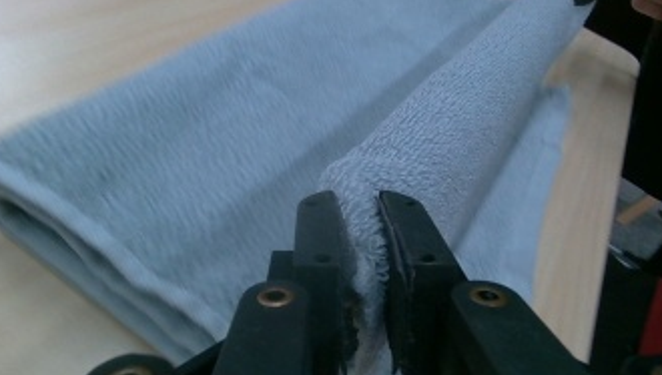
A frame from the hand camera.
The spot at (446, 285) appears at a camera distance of 0.076 m.
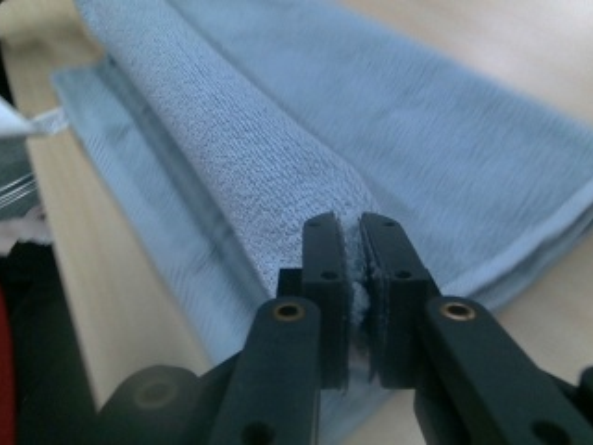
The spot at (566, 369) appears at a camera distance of 0.152 m.
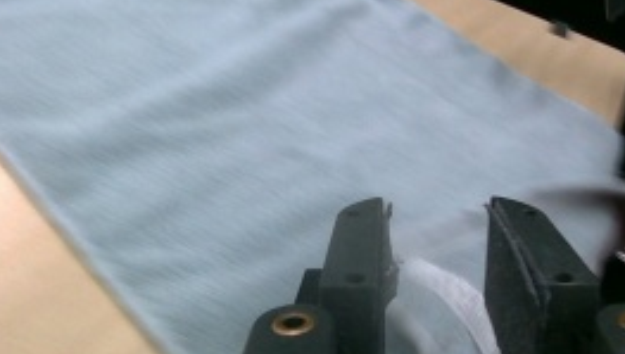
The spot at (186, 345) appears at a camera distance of 0.193 m.
